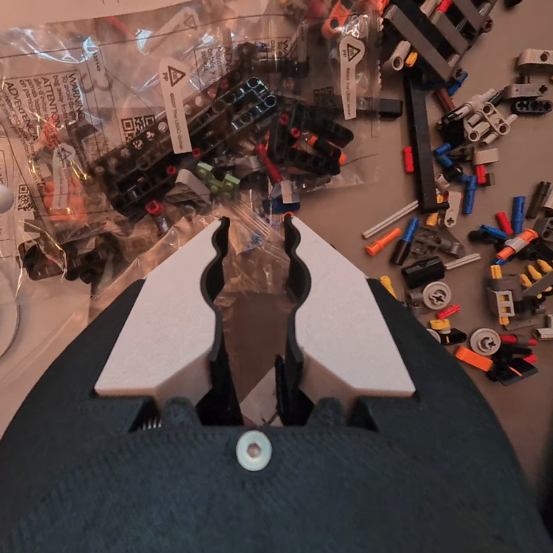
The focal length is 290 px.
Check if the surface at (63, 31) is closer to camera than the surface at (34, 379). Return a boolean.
True
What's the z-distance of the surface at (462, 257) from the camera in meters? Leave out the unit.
0.199
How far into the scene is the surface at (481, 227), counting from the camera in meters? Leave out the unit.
0.197
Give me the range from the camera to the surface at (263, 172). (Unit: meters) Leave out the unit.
0.157
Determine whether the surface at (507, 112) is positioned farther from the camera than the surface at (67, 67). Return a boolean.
True
